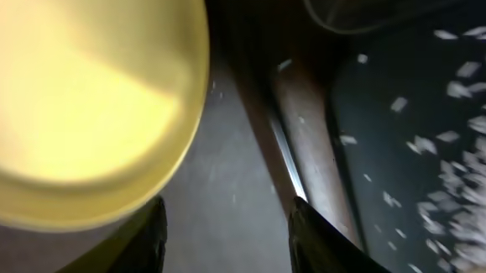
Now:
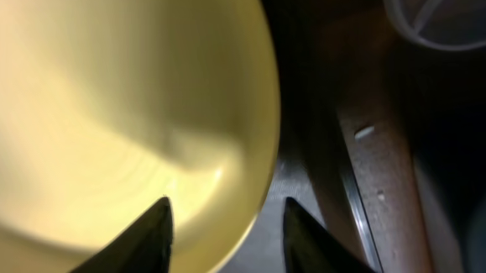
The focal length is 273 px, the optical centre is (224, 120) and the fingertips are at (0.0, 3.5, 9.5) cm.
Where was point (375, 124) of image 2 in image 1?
[293, 57]
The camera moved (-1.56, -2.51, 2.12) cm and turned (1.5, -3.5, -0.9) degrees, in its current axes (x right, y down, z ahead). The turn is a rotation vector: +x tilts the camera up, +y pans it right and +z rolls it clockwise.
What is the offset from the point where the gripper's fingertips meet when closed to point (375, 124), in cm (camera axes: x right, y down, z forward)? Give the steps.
Match in image 1: (293, 57)
Lens distortion: small
Without the rotation = (293, 57) rotated by (-1.5, 3.5, 0.9) degrees = (312, 65)
Disparity in x = 312 - 375 = -63 px
Pixels from centre = 312 - 224 = 88 px
Depth = (focal length * move right - pixels from centre * move ahead) / disparity = (273 * (-1.56) - 88 * 2.12) / (-63) = (-425.88 - 186.56) / (-63) = -612.44 / (-63) = 9.7 cm
Right of the camera = (x - centre x) * depth / focal length = (375 - 224) * 9.7 / 273 = 5.4 cm
Down from the camera = (y - centre y) * depth / focal length = (124 - 120) * 9.7 / 273 = 0.1 cm
From the fingertips = (right, down, depth) - fingertips = (5.4, 0.1, 9.7) - (0.0, 3.5, 9.5) = (5.4, -3.4, 0.2) cm
Between the fingers? no
